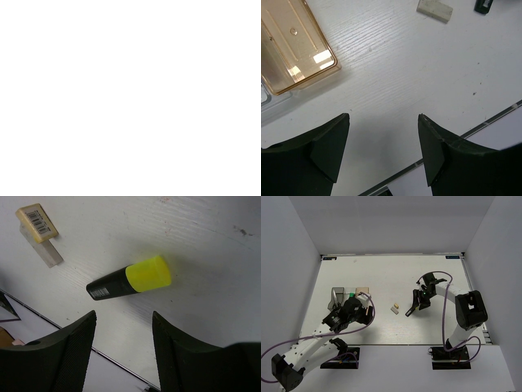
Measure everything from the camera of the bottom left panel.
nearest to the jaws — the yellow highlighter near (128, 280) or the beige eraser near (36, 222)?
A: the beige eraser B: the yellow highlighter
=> B
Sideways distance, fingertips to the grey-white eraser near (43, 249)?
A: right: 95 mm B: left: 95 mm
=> B
